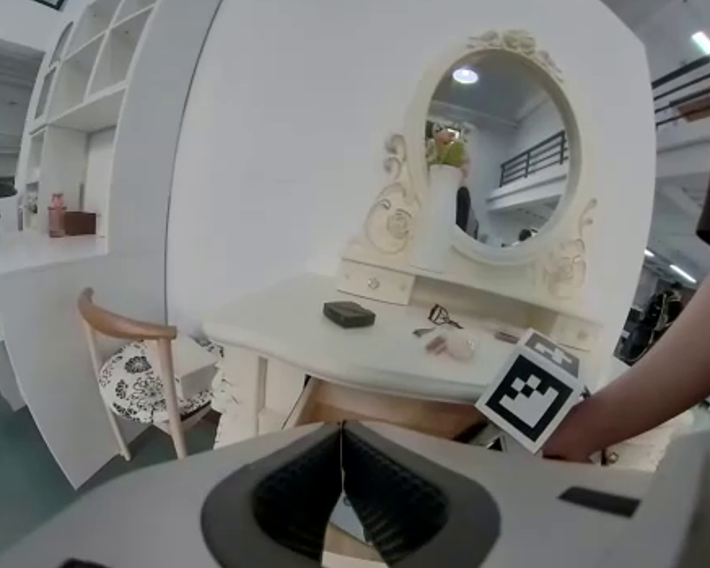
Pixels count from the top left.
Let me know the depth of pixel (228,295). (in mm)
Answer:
756 millimeters, roughly.
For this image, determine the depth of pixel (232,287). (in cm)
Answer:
Roughly 75.0 centimeters from the viewpoint.
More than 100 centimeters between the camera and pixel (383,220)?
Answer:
No
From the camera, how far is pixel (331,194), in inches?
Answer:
I'd estimate 25.7 inches.
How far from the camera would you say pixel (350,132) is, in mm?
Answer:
Approximately 615 millimeters.
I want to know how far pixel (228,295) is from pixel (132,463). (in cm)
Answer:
I get 72.5 centimeters.
